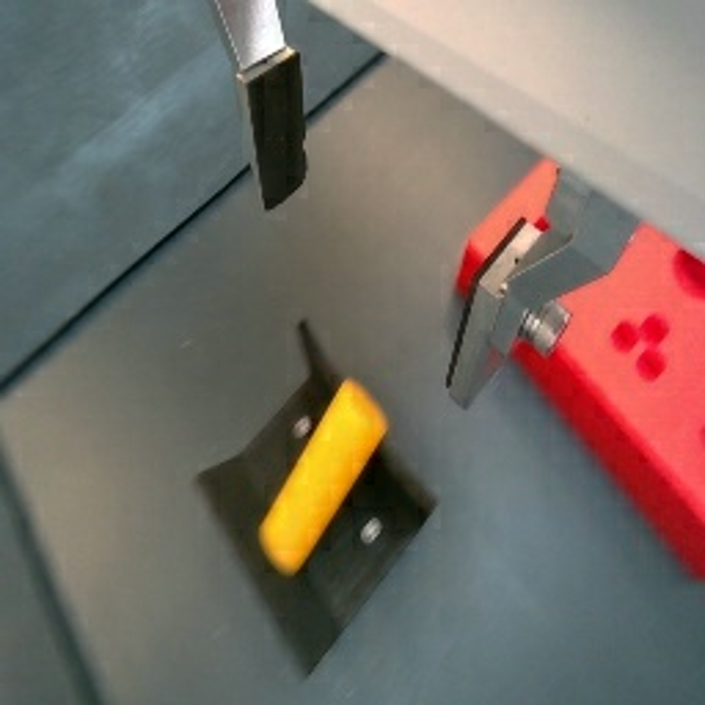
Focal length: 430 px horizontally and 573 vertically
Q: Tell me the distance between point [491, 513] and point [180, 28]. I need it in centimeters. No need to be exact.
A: Approximately 39 cm.
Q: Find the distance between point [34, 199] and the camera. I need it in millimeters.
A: It's about 344 mm away.
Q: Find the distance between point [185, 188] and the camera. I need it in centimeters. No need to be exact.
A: Depth: 39 cm.
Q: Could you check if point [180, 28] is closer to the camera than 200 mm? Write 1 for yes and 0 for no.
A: 0
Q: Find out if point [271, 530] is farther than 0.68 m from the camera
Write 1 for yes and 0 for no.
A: 0
